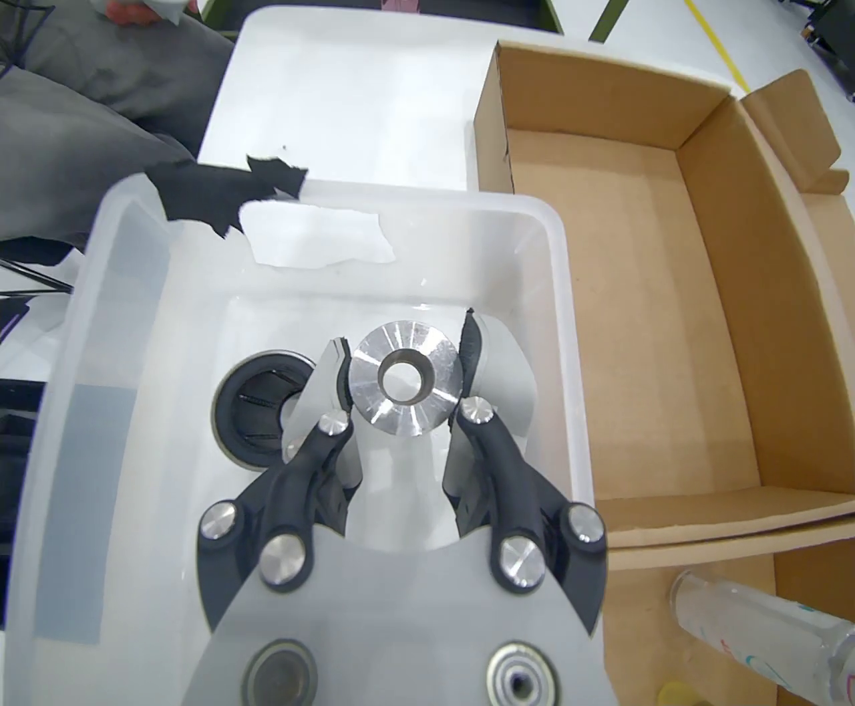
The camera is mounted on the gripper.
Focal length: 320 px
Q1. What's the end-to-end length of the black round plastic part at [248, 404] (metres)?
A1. 0.048 meters

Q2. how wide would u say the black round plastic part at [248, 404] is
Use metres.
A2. 0.033 meters

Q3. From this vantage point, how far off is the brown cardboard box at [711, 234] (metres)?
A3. 0.262 meters

